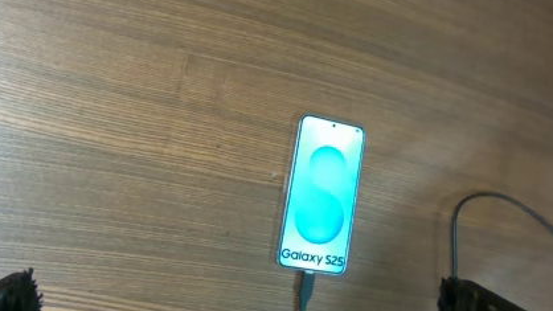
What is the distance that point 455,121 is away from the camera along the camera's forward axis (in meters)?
0.490

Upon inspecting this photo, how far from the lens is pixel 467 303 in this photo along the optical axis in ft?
0.300

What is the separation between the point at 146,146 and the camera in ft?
1.221

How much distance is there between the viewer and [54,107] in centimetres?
34.8

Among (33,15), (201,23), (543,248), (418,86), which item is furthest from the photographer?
(543,248)

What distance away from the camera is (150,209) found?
1.214 feet

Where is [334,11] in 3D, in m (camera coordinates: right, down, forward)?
(0.059, -0.149, 0.445)

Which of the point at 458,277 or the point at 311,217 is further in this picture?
the point at 458,277

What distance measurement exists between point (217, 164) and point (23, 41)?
19.6 centimetres

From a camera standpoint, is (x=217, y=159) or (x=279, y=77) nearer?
(x=217, y=159)

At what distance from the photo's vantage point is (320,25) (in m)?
0.439

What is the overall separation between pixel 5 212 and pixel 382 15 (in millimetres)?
409

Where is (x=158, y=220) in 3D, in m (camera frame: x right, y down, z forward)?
(-0.104, 0.057, 0.372)

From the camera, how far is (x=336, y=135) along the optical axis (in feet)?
1.402

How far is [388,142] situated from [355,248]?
0.115 meters

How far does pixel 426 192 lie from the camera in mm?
471

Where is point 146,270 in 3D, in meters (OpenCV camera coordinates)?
(-0.113, 0.100, 0.367)

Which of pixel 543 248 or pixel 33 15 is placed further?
pixel 543 248

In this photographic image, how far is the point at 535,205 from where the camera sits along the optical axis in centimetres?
52.3

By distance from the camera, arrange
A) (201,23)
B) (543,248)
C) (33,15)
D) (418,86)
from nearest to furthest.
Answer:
1. (33,15)
2. (201,23)
3. (418,86)
4. (543,248)

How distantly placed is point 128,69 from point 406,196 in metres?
0.306

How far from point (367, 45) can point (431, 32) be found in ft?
0.282

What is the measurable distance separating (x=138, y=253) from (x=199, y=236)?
0.179ft
